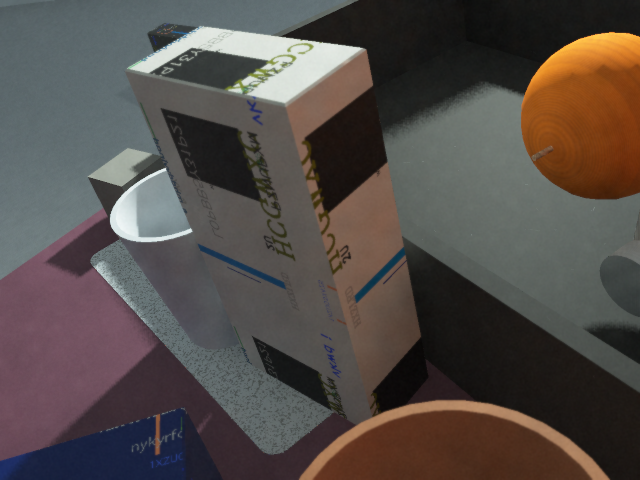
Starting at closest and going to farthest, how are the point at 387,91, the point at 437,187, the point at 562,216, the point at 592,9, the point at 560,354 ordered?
1. the point at 560,354
2. the point at 562,216
3. the point at 437,187
4. the point at 592,9
5. the point at 387,91

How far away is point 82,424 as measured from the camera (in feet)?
1.130

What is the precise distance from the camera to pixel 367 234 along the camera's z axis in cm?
25.1

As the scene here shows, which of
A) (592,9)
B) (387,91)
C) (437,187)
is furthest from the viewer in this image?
(387,91)

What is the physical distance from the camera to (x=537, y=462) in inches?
6.60

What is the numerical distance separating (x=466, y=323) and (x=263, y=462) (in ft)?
0.356

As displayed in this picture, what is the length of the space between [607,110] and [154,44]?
1.713m

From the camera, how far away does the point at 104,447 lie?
235mm

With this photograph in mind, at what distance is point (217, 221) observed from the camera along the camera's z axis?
10.95 inches

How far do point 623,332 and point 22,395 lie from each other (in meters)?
0.304

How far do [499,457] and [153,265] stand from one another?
19.6cm

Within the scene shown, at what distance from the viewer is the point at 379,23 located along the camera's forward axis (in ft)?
1.738

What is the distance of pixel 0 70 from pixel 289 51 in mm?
2952

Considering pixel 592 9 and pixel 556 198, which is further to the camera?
pixel 592 9

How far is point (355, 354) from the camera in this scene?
26.7 centimetres

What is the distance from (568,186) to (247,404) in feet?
0.582

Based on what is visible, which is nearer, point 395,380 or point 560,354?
point 560,354

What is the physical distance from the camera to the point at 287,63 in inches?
8.87

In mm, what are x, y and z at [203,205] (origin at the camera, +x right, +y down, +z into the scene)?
(-47, -14, 278)

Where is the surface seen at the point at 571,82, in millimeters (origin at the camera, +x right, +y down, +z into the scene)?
(101, -63, 279)

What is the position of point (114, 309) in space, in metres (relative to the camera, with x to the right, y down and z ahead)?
(-0.122, 0.041, 0.411)

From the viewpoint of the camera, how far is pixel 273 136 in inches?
8.50
